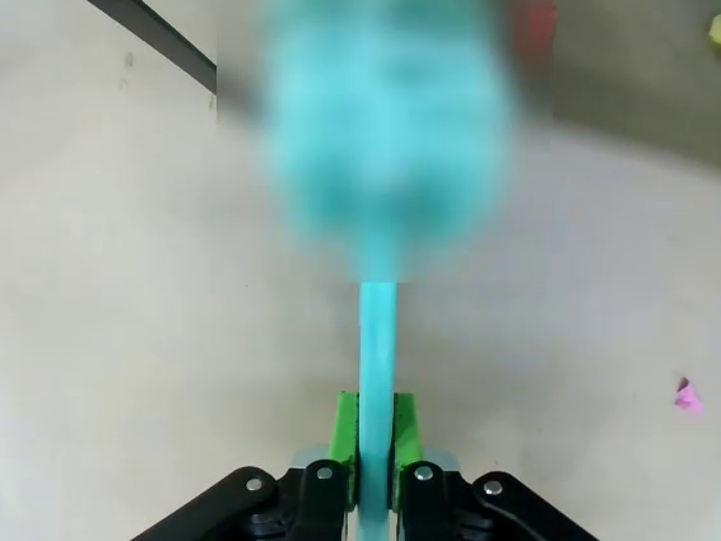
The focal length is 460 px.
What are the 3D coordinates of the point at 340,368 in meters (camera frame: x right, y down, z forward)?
(-0.009, 0.043, 0.203)

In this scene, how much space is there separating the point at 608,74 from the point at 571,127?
0.109 ft

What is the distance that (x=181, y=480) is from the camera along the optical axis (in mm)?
225

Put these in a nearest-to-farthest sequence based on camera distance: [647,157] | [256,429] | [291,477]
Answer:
[291,477] < [647,157] < [256,429]

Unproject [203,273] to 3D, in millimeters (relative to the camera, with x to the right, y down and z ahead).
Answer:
(-75, 1, 215)

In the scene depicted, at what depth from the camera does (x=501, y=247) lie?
0.613 ft

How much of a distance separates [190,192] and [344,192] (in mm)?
130

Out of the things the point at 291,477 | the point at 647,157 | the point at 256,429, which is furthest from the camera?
the point at 256,429

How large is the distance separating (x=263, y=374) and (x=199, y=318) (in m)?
0.04

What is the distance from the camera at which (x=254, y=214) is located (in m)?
0.21

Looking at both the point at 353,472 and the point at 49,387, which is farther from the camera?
the point at 49,387

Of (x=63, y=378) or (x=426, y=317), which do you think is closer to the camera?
(x=426, y=317)

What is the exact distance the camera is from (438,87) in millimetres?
104

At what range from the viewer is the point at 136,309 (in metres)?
0.22

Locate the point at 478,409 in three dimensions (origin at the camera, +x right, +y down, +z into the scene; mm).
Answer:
(52, 60, 193)

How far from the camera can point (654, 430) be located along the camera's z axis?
17.6 centimetres

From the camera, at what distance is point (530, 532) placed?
0.08 meters

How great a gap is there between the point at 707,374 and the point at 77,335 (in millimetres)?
332

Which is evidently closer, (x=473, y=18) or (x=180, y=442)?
(x=473, y=18)

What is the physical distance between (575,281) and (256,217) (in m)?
0.14

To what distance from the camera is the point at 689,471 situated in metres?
0.17

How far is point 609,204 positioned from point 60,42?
32.2 cm

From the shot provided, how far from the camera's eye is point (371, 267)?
0.380ft
